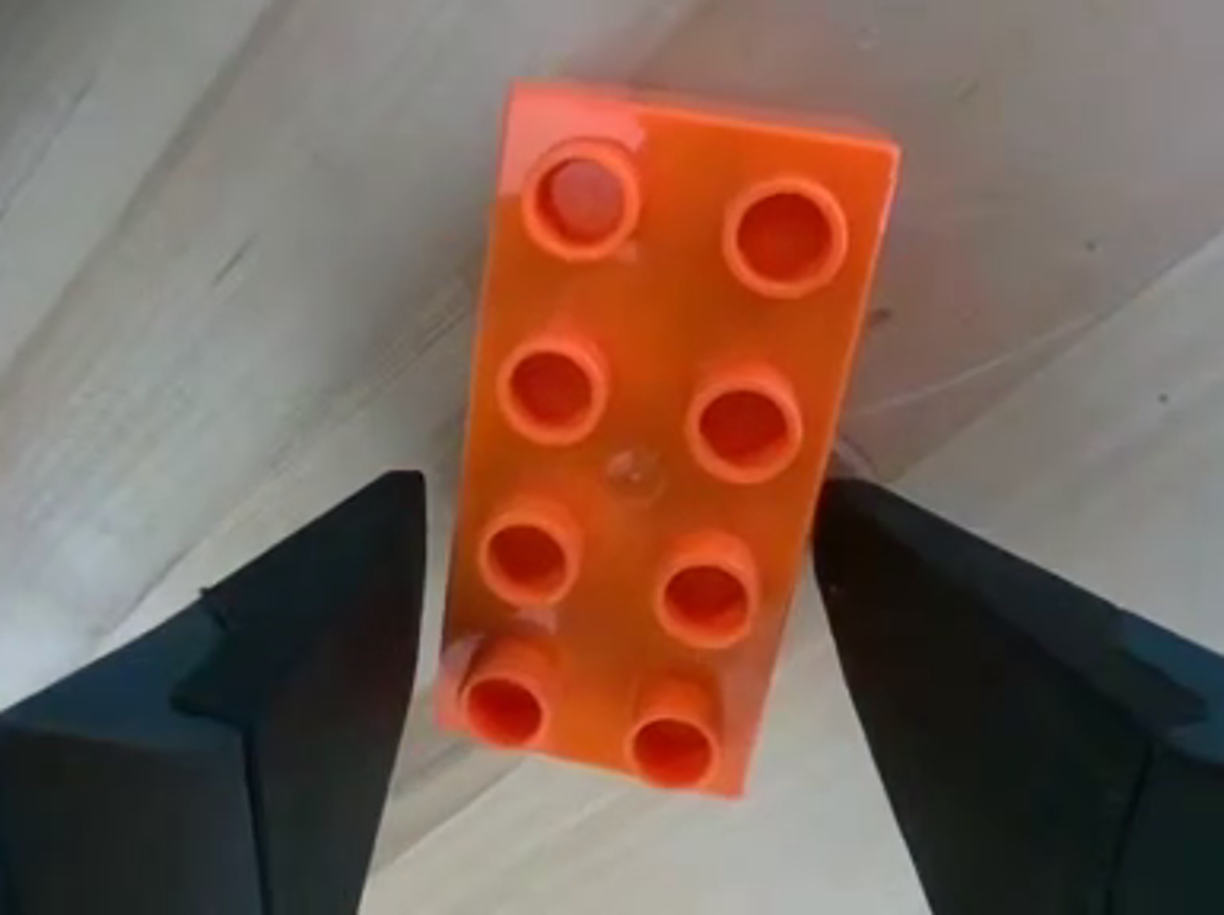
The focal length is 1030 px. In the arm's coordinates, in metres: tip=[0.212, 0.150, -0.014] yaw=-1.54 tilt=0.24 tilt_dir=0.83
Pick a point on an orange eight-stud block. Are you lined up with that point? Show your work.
Orange eight-stud block: pixel (666, 436)
Where the gripper would land: (626, 532)
Error right in the picture ≈ 0.005 m
Error up in the picture ≈ 0.017 m
Picture right, in the arm's axes = (cos(yaw), sin(yaw)) = (cos(-1.54), sin(-1.54)) = (0.031, -1.000)
Picture up, in the arm's axes = (-sin(yaw), cos(yaw)) = (1.000, 0.031)
Move = error right · picture right + error up · picture up = 0.005 · (0.031, -1.000) + 0.017 · (1.000, 0.031) = (0.017, -0.004) m
Target = tip + move = (0.212, 0.150) + (0.017, -0.004) = (0.229, 0.146) m
Length of the move = √(0.017² + (-0.004)²) = 0.017 m
Lined up (within 0.02 m)? 0.017 < 0.02, so yes
